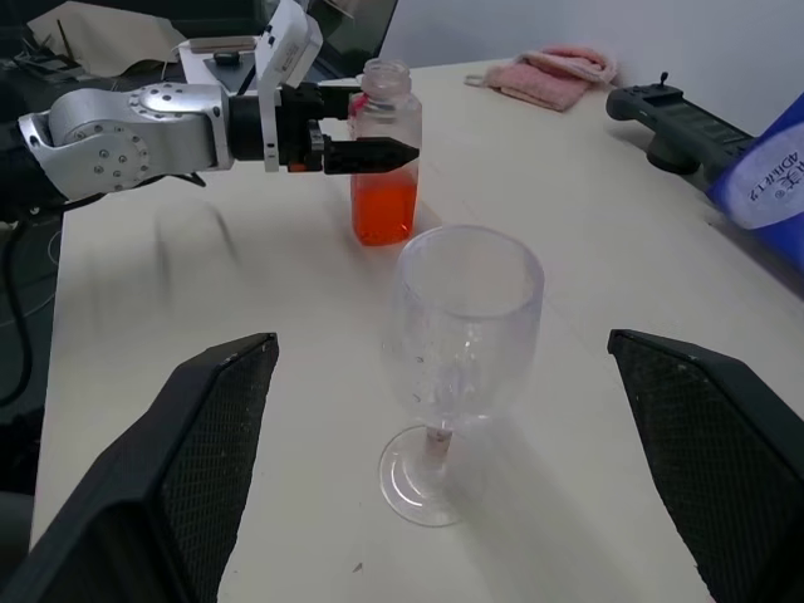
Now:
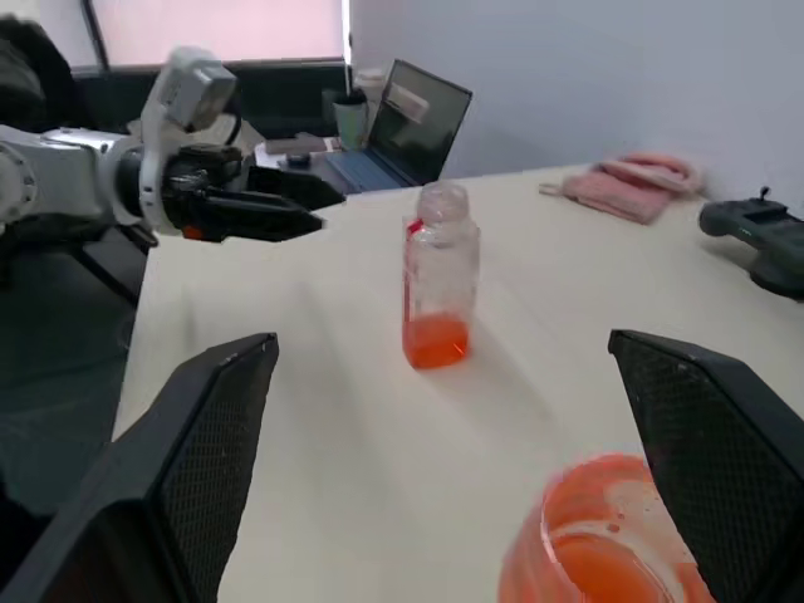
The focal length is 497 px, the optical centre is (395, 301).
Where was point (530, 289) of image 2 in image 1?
[451, 170]
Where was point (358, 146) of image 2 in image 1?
hidden
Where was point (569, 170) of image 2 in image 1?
[494, 62]
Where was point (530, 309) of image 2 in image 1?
[450, 187]
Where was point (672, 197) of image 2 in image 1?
[589, 87]
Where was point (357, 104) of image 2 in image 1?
out of view
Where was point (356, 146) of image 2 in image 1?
hidden
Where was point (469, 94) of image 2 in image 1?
out of view
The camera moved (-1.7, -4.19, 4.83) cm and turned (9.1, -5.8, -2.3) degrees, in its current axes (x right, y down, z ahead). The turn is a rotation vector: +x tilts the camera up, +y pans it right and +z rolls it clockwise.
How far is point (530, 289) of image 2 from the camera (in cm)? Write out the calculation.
Same point in image 1: (451, 170)
Lens distortion: small
Without the rotation = (451, 170) rotated by (-9.1, 5.8, 2.3) degrees = (504, 254)
Disparity in y = 254 - 289 = -35 px
Pixels from centre = 254 - 301 = -47 px
Depth = (focal length * move down - pixels from centre * move ahead) / disparity = (497 * (-4.19) - (-47) * 4.83) / (-35) = (-2082.43 - (-227.01)) / (-35) = -1855.42 / (-35) = 53.0 cm
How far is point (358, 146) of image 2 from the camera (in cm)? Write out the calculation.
Same point in image 1: hidden, so can't triangulate
Depth ≈ 127.5 cm
